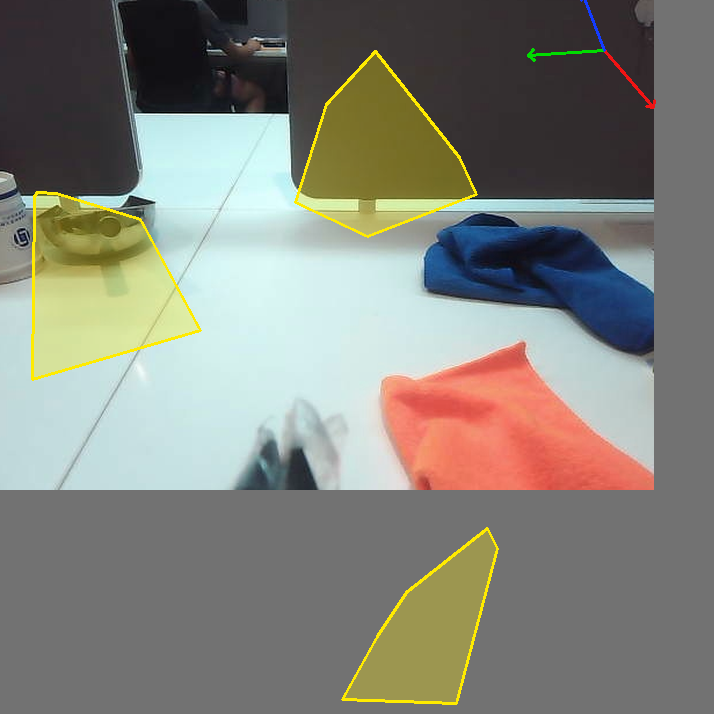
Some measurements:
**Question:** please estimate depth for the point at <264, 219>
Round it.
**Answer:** Roughly 69 centimetres

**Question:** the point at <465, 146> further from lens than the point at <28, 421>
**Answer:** Yes

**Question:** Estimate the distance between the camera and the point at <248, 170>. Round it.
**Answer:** Roughly 90 centimetres

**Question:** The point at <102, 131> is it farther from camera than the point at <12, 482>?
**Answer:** Yes

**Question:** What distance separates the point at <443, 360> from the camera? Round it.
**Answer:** Roughly 41 centimetres

